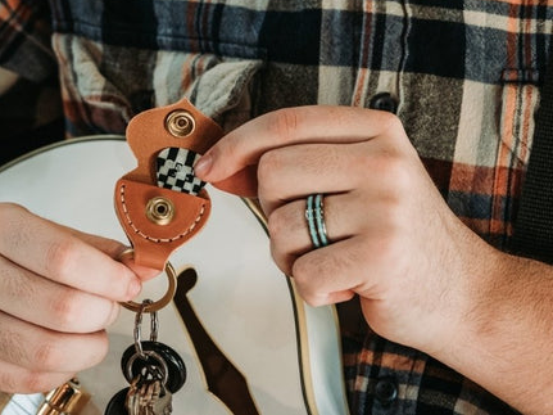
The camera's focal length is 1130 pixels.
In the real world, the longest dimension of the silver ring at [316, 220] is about 2.2cm.
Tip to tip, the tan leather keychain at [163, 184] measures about 9.1cm.
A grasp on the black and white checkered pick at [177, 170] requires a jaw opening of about 2.4cm.
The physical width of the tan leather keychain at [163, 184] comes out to 3.8cm.
